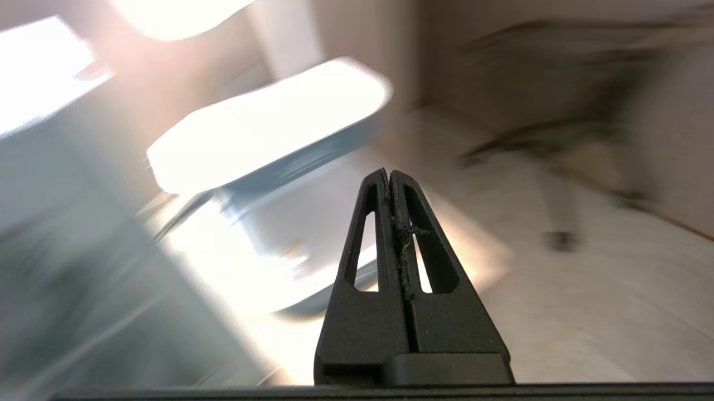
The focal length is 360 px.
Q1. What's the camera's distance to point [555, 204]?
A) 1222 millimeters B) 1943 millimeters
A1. B

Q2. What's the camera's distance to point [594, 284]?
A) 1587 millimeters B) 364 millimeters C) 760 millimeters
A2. A

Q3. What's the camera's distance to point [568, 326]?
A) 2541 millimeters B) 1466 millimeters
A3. B

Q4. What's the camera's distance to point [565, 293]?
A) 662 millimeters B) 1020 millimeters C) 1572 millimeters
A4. C

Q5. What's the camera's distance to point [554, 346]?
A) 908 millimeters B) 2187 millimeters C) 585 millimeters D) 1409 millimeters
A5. D

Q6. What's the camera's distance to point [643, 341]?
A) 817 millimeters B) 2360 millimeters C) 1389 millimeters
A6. C

